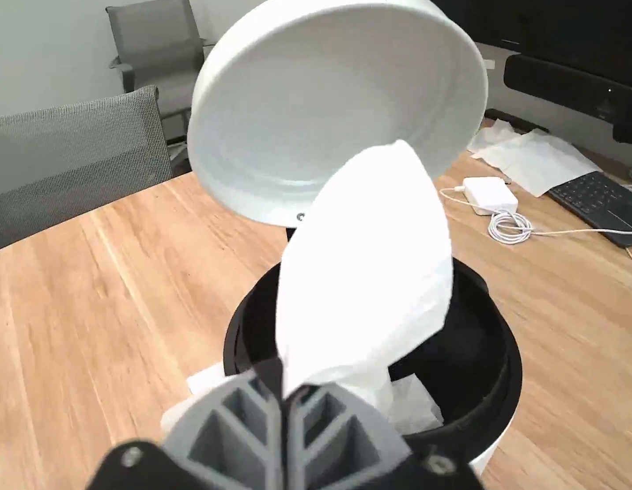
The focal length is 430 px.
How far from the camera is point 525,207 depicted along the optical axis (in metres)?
0.78

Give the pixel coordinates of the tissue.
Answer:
[367,263]

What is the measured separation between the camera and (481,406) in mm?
195

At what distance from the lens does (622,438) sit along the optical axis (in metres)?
0.42

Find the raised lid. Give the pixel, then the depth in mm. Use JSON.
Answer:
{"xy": [335, 83], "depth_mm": 259}

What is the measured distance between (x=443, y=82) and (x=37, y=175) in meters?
0.95

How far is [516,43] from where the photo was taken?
88.6cm

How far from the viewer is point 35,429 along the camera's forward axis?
1.430ft

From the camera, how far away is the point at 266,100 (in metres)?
0.25

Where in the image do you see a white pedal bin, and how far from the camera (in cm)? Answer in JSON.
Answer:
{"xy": [501, 374], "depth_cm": 21.4}

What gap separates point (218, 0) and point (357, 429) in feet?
8.29

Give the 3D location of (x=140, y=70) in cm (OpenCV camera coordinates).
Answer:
(-91.2, -92.8, 215.6)

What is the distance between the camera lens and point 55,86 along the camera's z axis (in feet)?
6.94

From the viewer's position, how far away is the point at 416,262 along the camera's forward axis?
0.417 feet

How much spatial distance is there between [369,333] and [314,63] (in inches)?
6.91

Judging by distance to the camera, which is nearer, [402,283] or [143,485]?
[143,485]

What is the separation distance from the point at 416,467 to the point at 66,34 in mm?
2613

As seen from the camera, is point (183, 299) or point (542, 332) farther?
point (183, 299)

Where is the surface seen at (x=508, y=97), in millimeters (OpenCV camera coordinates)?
(501, -383, 1103)
